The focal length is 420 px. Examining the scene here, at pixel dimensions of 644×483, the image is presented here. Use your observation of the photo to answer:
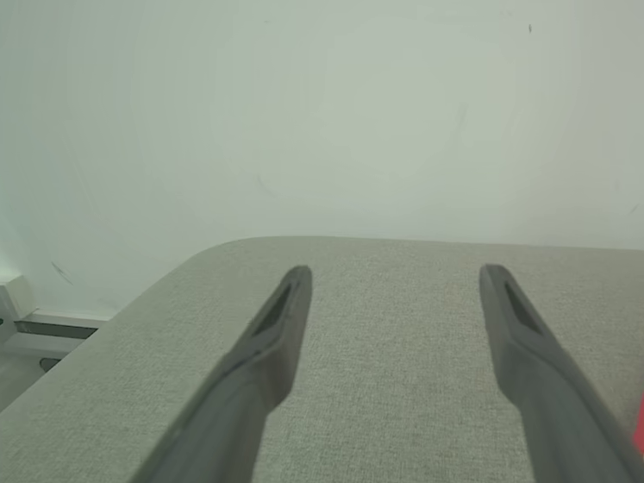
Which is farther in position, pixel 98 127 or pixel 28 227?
pixel 28 227

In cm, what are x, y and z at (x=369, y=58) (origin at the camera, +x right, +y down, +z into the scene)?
(6.5, -25.2, 57.3)

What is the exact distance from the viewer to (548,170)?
56.0cm

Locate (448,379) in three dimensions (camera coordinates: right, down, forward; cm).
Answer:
(8.4, 9.2, 27.1)

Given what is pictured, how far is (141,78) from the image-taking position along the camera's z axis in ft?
2.272

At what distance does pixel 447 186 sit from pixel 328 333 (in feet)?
1.194

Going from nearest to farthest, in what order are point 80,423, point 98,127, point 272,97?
1. point 80,423
2. point 272,97
3. point 98,127

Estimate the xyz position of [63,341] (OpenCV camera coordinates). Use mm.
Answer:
(-495, 193, 882)

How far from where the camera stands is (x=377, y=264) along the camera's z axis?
43.7cm

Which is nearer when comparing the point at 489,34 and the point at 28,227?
the point at 489,34

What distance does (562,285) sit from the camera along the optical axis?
1.165 feet

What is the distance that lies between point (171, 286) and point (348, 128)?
32.7cm

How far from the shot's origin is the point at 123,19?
0.661 m

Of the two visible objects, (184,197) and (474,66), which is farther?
(184,197)

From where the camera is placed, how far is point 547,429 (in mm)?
64

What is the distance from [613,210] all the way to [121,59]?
2.559ft

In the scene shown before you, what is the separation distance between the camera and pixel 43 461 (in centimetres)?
28.2

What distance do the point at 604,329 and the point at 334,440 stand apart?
216 mm

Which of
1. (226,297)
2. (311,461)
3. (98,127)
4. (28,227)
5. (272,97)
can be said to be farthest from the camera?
(28,227)

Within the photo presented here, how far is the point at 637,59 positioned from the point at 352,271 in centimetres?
45.7

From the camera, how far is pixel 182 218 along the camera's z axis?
774 millimetres

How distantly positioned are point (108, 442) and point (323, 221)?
0.460 metres

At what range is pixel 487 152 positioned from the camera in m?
0.574
